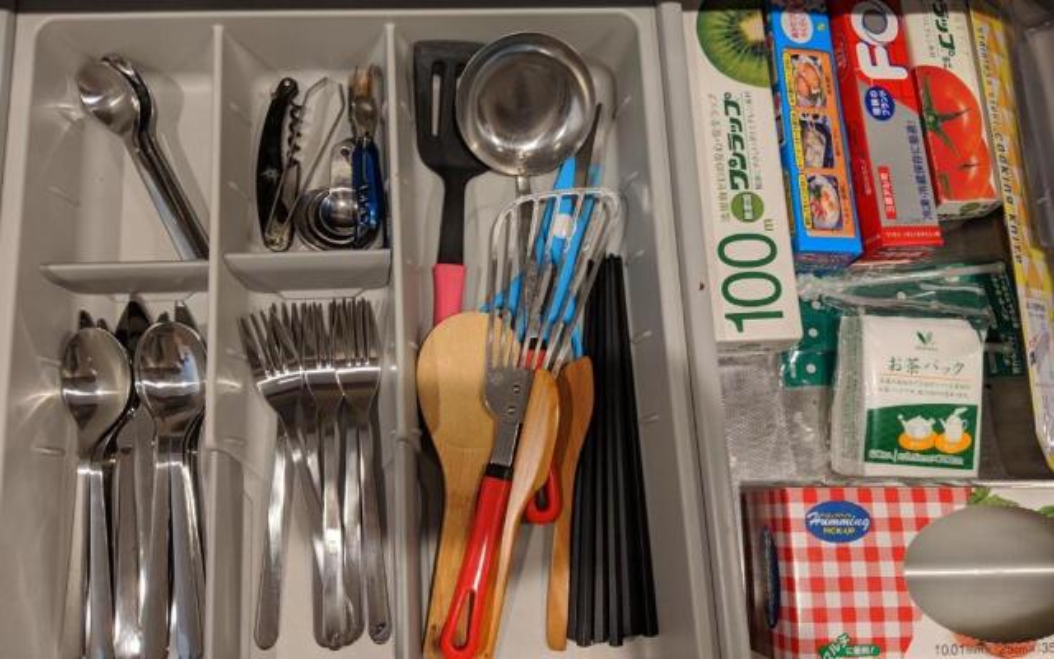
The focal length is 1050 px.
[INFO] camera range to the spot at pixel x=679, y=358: 52.8 cm.
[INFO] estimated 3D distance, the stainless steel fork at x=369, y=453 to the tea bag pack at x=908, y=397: 29.5 cm.
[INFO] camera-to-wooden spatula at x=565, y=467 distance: 56.5 cm.
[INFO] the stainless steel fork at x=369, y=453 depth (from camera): 56.4 cm.
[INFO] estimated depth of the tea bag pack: 57.2 cm.
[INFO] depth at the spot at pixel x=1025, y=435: 57.8 cm.
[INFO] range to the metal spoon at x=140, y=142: 58.6 cm.
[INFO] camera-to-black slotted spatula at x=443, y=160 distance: 60.7 cm.
